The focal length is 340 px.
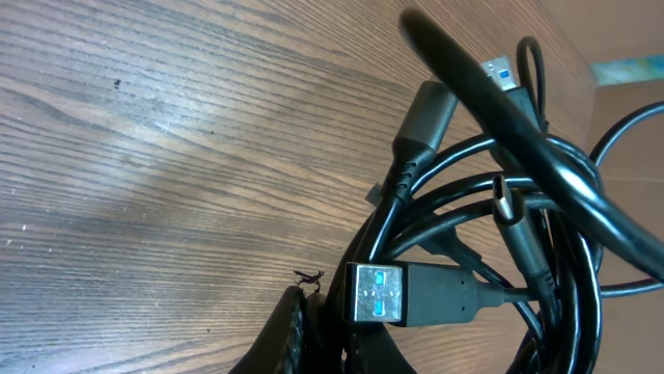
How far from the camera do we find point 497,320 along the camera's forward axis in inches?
22.84

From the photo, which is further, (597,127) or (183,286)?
(597,127)

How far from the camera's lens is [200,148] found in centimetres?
26.3

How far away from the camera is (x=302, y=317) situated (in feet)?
0.254

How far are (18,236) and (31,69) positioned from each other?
0.101 m

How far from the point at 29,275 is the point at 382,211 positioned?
0.238m

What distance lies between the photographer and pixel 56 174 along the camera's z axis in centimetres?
21.2

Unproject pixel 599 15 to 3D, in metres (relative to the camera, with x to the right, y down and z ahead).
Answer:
(0.452, -0.292, 0.567)

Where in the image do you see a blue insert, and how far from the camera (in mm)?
(380, 278), 82 mm

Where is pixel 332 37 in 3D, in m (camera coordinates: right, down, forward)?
(0.000, -0.145, 0.326)

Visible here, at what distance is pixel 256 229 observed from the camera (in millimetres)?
298

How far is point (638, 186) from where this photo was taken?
0.669 metres

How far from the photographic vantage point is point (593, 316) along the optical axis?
0.371ft

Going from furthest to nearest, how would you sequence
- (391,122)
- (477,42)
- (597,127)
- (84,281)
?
(597,127)
(477,42)
(391,122)
(84,281)

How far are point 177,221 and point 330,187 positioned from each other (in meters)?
0.145

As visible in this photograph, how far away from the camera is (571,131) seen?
694mm

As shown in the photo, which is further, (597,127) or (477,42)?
(597,127)

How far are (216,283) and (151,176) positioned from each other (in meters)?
0.101
